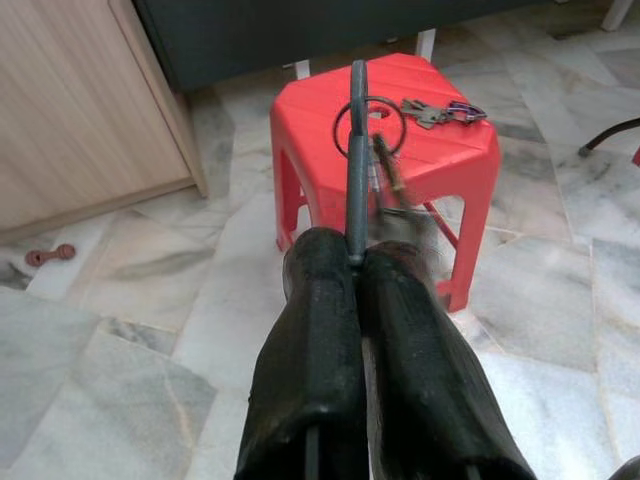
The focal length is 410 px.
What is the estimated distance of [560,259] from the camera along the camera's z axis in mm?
952

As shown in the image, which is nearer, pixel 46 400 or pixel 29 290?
pixel 46 400

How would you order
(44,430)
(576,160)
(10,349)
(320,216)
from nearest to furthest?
(320,216), (44,430), (10,349), (576,160)

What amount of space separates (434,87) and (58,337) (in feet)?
3.125

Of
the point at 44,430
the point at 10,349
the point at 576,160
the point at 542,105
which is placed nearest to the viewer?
the point at 44,430

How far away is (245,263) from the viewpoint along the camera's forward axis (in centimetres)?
100.2

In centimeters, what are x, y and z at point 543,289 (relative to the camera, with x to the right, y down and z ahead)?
(49.8, 11.9, 90.9)

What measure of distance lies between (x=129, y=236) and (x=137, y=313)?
23.6 cm

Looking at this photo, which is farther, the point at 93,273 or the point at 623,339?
the point at 93,273

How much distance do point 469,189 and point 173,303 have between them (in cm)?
70.8

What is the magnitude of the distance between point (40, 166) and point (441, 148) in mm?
863

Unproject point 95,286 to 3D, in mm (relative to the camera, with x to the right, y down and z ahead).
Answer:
(-559, 122, 989)

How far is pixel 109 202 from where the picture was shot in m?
1.038

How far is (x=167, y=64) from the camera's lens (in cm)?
97.7

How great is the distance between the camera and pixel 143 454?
2.530 feet

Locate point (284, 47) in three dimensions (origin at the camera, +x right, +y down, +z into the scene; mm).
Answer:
(-100, -490, 1044)

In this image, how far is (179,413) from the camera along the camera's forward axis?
2.653ft

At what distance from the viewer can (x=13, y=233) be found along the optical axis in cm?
102.8

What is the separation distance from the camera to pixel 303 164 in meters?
0.557

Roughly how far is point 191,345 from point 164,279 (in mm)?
195

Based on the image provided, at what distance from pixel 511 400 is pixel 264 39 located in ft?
3.223

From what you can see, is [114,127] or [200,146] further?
[200,146]

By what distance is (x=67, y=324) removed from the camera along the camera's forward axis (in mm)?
937
